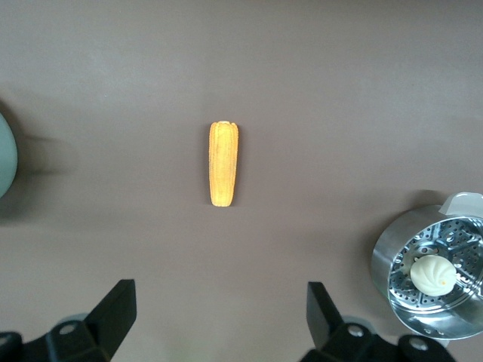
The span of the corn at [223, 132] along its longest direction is 15 centimeters.
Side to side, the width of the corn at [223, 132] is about 5 centimeters.
